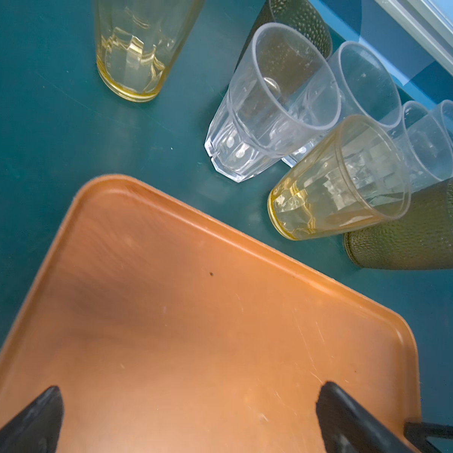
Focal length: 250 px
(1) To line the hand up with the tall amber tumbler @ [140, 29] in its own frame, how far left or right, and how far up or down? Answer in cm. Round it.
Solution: 3 centimetres to the left / 13 centimetres up
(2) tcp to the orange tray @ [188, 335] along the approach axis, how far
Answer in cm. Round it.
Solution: ~8 centimetres
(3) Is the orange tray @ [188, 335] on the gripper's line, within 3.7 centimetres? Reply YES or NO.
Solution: NO
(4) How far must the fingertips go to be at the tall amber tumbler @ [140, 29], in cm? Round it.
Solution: ~20 centimetres
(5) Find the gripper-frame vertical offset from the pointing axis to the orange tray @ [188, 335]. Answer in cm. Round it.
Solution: 5 centimetres down
